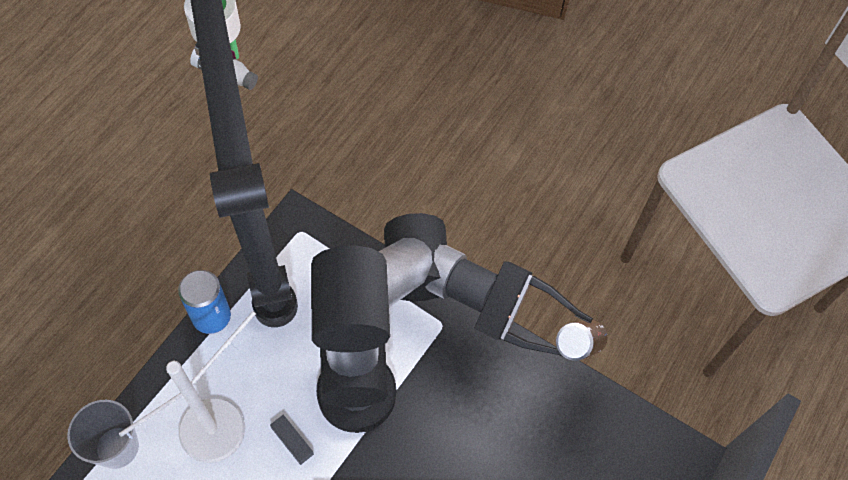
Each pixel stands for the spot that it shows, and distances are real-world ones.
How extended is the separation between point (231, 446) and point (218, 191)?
1.730 ft

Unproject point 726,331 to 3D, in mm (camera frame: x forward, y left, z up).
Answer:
(2560, -813, -246)

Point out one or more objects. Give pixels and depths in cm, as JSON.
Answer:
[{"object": "can", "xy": [204, 301], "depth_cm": 150.8}, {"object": "cup", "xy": [102, 435], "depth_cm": 139.4}]

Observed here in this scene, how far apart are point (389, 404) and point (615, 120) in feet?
5.26

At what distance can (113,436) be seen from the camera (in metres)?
1.39

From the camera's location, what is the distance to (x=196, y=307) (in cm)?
150.9

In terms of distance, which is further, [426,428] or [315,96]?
[315,96]

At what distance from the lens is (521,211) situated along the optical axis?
271.2 centimetres

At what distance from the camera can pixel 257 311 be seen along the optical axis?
1597 mm

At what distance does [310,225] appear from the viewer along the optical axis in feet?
5.63

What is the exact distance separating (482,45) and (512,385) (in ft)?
5.36

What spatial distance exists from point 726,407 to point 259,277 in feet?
4.91

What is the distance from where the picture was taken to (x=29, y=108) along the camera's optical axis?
2.83 meters

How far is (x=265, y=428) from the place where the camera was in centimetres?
154.2

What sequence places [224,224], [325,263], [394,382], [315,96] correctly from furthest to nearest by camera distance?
[315,96] > [224,224] > [394,382] > [325,263]

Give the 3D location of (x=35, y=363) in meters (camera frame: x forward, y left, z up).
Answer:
(2.469, 1.007, -0.320)

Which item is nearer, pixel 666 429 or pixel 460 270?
pixel 460 270

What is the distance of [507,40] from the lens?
117.78 inches
